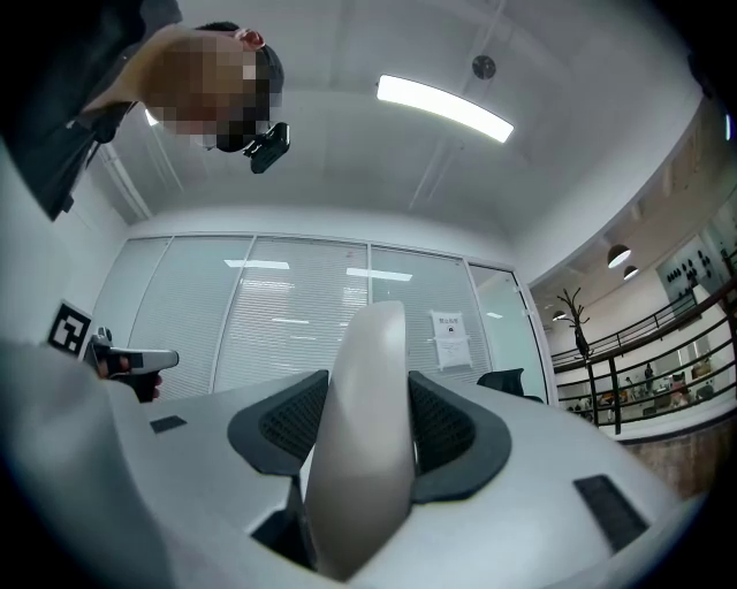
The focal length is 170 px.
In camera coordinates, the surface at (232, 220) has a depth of 1467 millimetres.
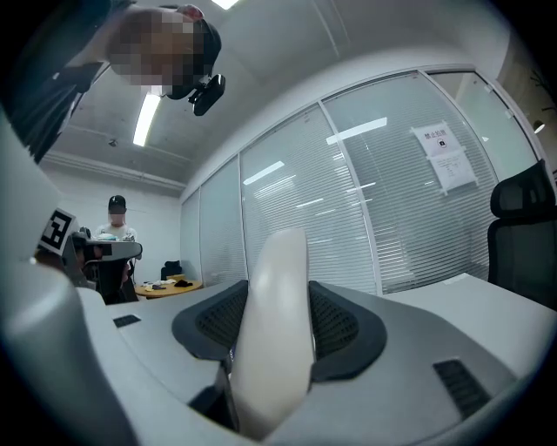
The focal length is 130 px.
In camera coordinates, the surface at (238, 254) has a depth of 1319 millimetres.
